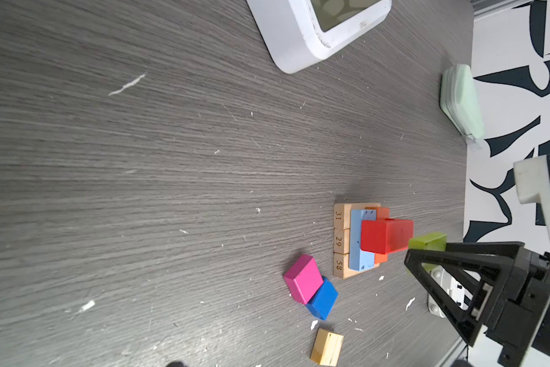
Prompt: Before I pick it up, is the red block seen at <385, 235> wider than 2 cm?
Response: yes

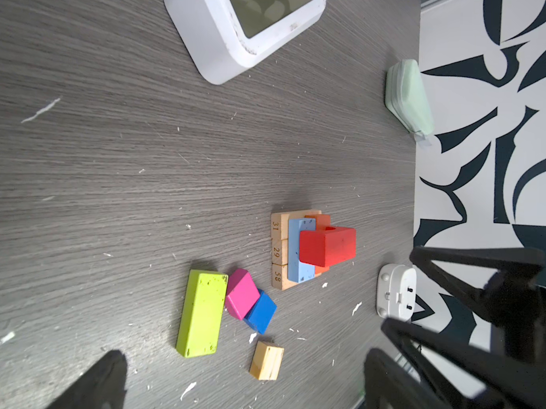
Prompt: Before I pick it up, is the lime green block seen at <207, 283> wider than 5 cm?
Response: no

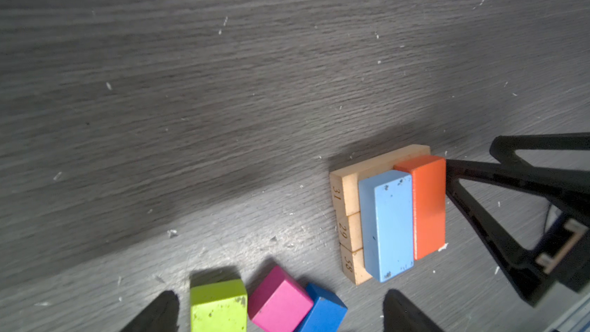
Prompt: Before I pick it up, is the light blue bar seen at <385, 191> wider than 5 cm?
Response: no

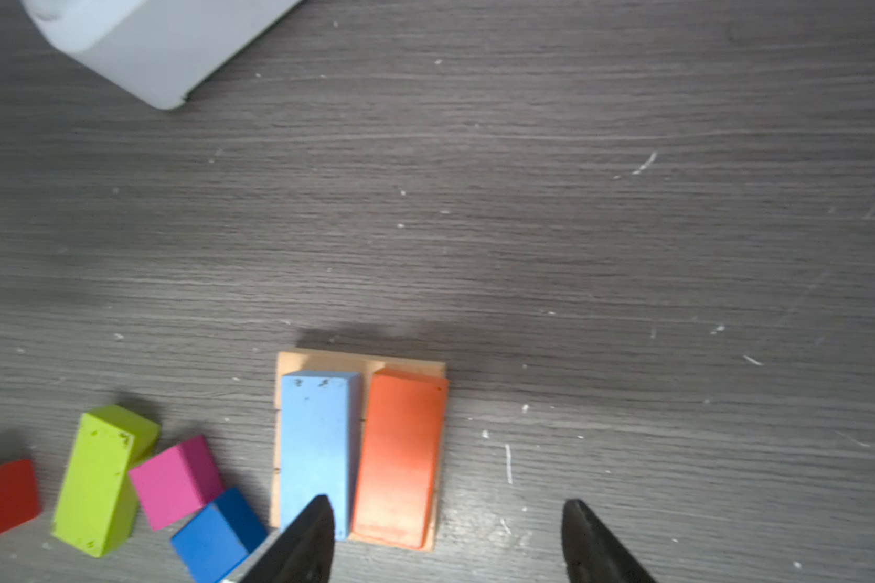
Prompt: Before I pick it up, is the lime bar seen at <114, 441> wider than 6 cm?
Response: no

